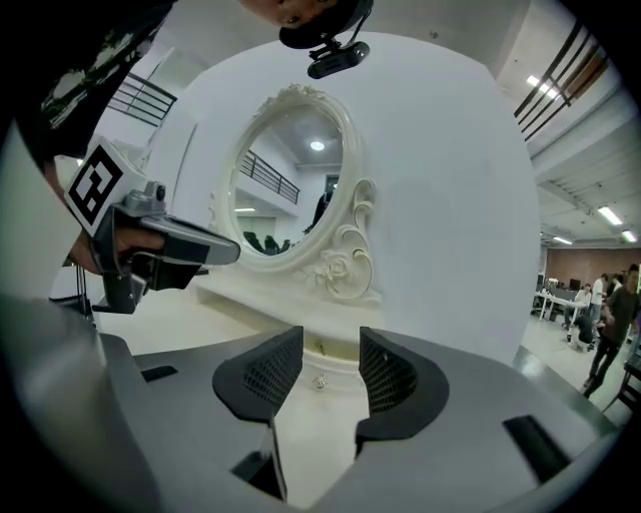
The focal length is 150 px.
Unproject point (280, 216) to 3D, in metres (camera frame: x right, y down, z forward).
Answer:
(-0.141, -0.122, 0.462)

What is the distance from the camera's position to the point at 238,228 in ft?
1.651

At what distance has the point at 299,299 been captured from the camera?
0.390 metres

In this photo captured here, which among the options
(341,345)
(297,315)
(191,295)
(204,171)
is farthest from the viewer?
(204,171)

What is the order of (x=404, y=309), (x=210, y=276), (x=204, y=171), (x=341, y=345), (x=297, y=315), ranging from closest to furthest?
(x=341, y=345)
(x=297, y=315)
(x=404, y=309)
(x=210, y=276)
(x=204, y=171)

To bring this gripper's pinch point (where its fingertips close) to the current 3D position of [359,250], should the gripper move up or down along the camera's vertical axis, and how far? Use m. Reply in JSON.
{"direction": "up", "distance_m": 0.063}

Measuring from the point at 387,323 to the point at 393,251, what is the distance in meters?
0.181

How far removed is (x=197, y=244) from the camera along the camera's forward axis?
11.5 centimetres

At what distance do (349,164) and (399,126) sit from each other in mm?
192

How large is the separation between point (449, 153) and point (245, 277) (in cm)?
70.2

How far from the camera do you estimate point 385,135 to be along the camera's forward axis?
0.333 m

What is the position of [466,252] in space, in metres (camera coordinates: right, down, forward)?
(0.347, -0.006, 0.293)

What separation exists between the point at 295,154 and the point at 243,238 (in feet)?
1.116

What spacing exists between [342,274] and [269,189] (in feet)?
1.222

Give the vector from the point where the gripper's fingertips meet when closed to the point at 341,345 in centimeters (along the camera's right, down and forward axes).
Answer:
(3.5, 10.6, 13.7)

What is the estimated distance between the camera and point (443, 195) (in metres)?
0.304

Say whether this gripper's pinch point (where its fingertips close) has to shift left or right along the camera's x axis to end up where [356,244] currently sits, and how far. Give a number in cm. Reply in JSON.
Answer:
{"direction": "right", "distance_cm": 8.1}

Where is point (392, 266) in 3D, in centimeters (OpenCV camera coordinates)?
(16.0, 2.6, 34.4)

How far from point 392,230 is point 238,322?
1.548 ft

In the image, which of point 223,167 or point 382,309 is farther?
point 223,167

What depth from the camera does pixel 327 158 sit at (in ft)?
1.347

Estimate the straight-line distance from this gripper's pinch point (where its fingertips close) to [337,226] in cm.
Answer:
29.0

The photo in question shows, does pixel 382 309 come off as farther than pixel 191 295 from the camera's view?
No

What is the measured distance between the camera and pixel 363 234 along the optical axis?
1.154 feet

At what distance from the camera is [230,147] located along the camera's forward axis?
48.3cm

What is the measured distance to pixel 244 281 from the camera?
453 millimetres

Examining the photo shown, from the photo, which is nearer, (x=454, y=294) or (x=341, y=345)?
(x=341, y=345)
